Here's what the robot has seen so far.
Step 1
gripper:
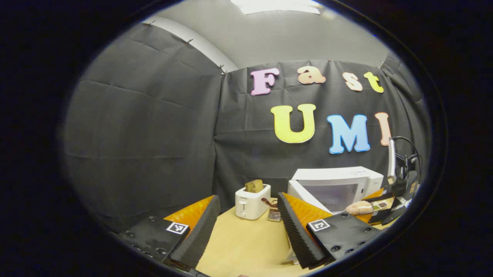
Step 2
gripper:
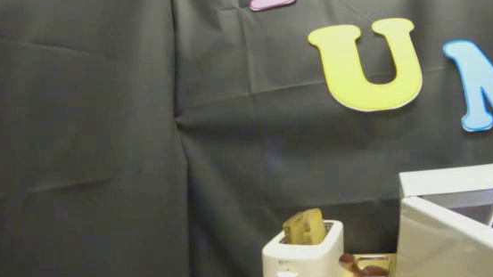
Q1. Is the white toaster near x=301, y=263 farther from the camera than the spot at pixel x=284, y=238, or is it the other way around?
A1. spot at pixel x=284, y=238

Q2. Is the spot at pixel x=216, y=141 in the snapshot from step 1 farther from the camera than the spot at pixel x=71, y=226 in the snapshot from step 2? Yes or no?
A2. yes

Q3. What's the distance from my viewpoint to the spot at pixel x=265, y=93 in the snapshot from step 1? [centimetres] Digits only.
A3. 103.9

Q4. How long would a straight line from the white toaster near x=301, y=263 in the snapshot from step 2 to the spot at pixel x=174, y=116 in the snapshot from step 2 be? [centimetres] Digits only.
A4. 71.4

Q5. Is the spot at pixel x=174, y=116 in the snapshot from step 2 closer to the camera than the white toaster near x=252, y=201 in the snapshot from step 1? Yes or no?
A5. no

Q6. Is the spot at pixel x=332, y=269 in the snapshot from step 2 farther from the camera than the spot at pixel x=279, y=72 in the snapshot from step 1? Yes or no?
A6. no

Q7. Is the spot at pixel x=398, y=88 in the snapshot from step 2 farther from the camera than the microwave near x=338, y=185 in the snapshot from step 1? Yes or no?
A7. yes

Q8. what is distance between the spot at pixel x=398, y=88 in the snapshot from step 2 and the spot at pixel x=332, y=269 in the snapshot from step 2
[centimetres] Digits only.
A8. 60.6

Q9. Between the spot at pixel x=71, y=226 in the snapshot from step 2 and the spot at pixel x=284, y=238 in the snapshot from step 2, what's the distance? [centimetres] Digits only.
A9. 50.4

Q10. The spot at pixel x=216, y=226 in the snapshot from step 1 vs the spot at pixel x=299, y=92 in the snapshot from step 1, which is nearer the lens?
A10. spot at pixel x=216, y=226 in the snapshot from step 1

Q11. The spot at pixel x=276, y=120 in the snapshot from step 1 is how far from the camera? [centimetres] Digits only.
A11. 91.2

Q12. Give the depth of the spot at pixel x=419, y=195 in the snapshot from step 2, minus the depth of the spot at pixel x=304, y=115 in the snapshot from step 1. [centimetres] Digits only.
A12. -43.1

